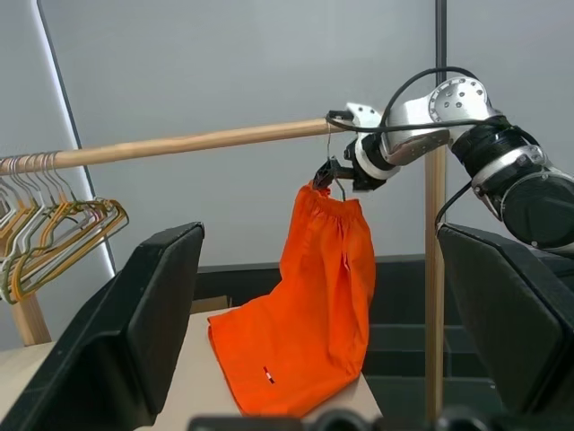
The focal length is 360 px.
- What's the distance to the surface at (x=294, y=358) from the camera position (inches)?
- 19.7 inches
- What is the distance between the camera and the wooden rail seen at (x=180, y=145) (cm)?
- 62.9 centimeters
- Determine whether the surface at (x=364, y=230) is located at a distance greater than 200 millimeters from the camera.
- yes
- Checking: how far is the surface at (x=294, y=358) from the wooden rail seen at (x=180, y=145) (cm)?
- 40.6 centimeters
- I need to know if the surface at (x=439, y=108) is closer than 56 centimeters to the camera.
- yes
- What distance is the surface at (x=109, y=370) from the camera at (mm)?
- 63 millimeters
